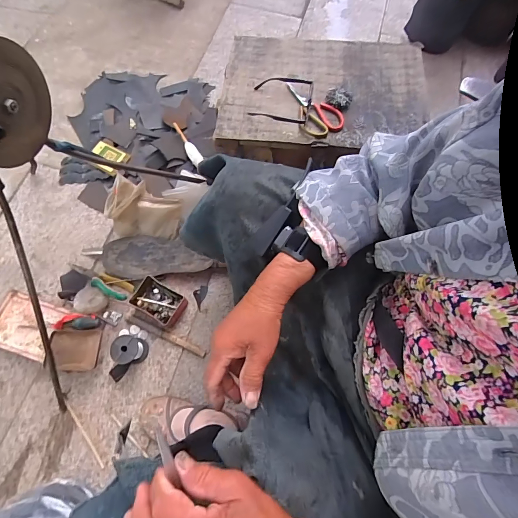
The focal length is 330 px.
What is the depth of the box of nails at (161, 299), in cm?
81.8
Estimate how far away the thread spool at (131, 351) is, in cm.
74.9
